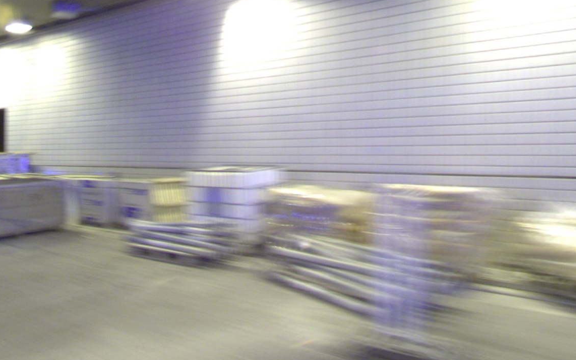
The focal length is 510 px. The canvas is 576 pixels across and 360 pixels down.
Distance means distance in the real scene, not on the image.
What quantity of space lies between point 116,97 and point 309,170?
4971 millimetres

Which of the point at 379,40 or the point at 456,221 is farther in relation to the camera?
the point at 379,40

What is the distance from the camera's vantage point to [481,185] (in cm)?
637

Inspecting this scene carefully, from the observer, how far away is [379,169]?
7205 mm

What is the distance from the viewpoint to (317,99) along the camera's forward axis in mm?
7647

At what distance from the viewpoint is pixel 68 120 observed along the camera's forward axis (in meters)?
11.4

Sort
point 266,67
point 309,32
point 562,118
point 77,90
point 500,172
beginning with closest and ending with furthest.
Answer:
point 562,118 → point 500,172 → point 309,32 → point 266,67 → point 77,90

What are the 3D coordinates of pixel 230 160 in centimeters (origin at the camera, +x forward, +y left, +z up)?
(870, 101, 32)

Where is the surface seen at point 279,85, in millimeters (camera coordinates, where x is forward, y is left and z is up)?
(8058, 141, 1482)

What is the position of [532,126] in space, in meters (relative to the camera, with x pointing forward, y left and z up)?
(6.08, -2.82, 0.61)

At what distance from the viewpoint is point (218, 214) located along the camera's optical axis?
7237 mm

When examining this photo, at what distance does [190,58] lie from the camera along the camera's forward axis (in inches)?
360

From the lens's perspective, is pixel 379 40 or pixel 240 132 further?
pixel 240 132

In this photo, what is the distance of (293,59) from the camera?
7864 millimetres

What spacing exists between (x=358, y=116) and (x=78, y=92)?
7.02 meters

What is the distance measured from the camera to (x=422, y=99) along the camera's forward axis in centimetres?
675

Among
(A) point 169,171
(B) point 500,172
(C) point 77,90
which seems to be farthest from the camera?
(C) point 77,90

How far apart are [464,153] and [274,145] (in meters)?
2.93

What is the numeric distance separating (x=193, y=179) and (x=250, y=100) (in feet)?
6.05

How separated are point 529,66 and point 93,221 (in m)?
7.63

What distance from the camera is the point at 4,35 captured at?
1263 centimetres

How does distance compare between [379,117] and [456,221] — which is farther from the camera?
[379,117]

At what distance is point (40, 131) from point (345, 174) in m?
8.46
